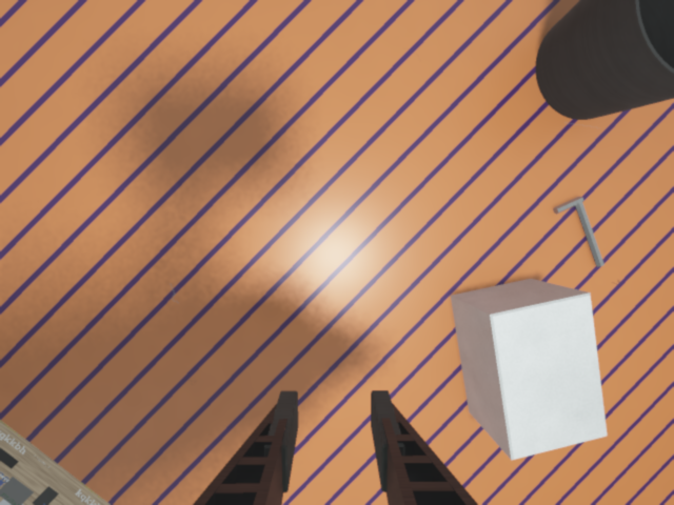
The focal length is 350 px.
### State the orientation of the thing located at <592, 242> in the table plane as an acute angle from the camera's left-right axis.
66 degrees

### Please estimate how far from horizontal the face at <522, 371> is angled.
0 degrees

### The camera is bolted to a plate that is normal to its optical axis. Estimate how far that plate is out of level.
7 degrees

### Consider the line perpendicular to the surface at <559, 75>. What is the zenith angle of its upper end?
85 degrees

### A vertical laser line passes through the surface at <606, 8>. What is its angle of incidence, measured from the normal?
86 degrees

